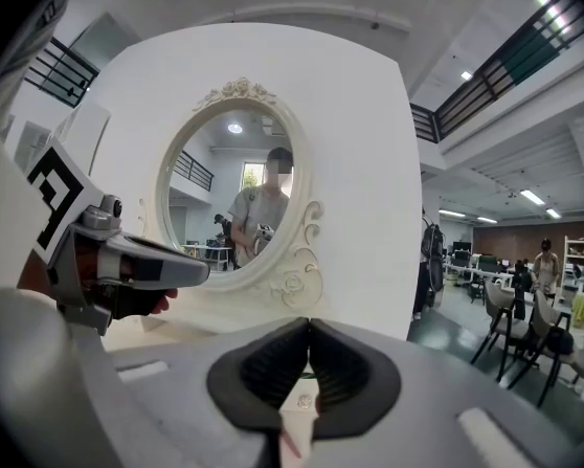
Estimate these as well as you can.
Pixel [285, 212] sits 419 mm from the camera.
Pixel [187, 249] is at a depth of 462 mm.
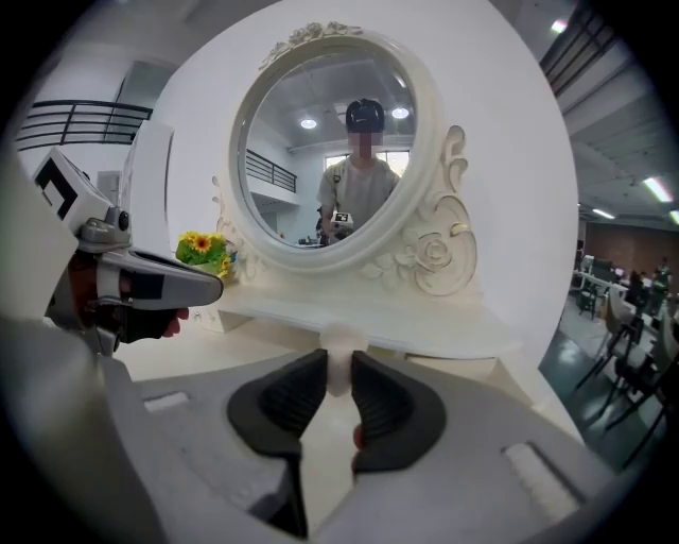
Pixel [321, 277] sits 337 mm from the camera.
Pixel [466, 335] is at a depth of 177 mm.
